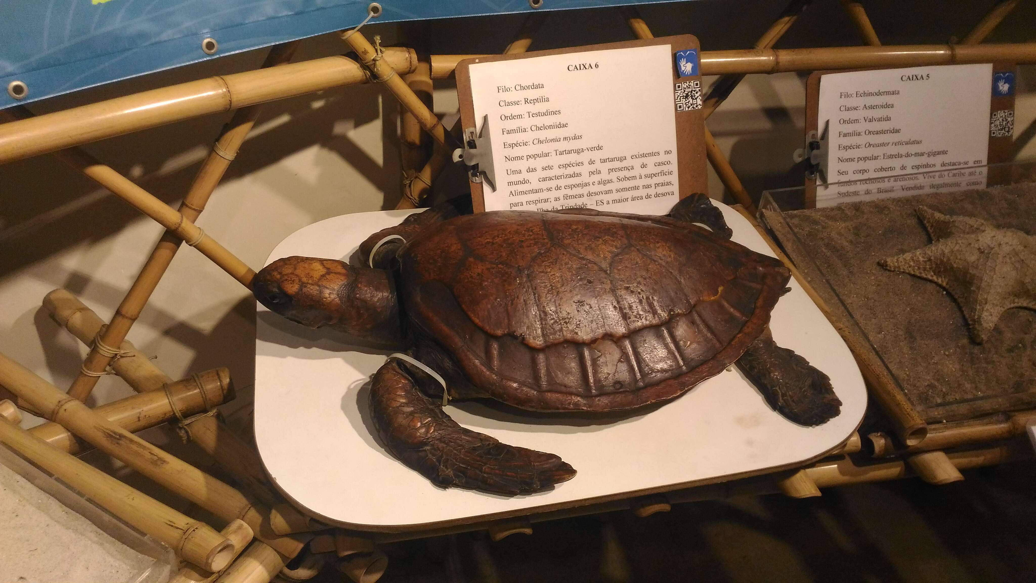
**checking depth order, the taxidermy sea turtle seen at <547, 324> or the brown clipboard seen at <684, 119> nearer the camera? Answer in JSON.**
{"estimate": "taxidermy sea turtle"}

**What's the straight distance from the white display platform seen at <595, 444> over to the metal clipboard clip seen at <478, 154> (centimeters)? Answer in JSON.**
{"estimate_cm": 39.5}

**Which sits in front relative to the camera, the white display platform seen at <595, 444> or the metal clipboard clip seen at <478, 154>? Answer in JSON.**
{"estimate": "white display platform"}

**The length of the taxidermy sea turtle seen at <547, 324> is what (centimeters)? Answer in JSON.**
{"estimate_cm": 64.3}

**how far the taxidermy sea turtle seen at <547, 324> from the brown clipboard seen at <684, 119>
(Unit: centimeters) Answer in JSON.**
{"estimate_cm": 39.3}

